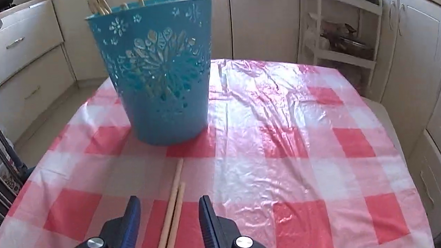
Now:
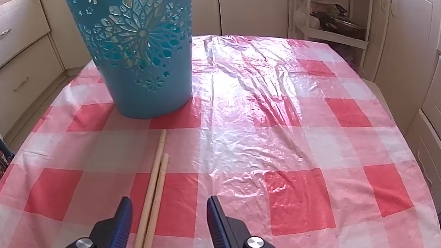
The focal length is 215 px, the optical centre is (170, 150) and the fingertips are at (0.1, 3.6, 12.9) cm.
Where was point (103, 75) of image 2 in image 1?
[123, 101]
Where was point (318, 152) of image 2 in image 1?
[322, 183]
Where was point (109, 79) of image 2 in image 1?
[129, 106]
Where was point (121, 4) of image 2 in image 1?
[146, 38]
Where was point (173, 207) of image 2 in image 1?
[188, 233]
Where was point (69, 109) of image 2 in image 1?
[86, 130]
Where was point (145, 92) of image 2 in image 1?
[164, 121]
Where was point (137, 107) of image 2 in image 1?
[155, 134]
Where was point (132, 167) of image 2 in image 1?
[150, 194]
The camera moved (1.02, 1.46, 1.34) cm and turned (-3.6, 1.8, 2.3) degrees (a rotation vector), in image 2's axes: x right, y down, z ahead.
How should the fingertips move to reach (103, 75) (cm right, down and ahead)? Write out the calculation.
Match in image 1: (123, 101)
Lens distortion: too large to triangulate
Depth by eye ≈ 21.3 cm
Right of the camera ≈ -7.2 cm
Down from the camera ≈ -8.0 cm
From the fingertips = (right, down, depth) − fingertips = (-7.2, -8.0, 21.3) − (0.1, 3.6, 12.9) = (-7.3, -11.6, 8.4) cm
If I closed now, would that point be between the fingertips? no
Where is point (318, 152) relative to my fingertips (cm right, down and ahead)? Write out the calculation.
Match in image 1: (322, 183)
Lens distortion: too large to triangulate
Depth by eye ≈ 16.7 cm
Right of the camera ≈ 13.9 cm
Down from the camera ≈ 0.2 cm
From the fingertips = (right, down, depth) − fingertips = (13.9, 0.2, 16.7) − (0.1, 3.6, 12.9) = (13.8, -3.4, 3.8) cm
If I closed now, would that point be between the fingertips? no
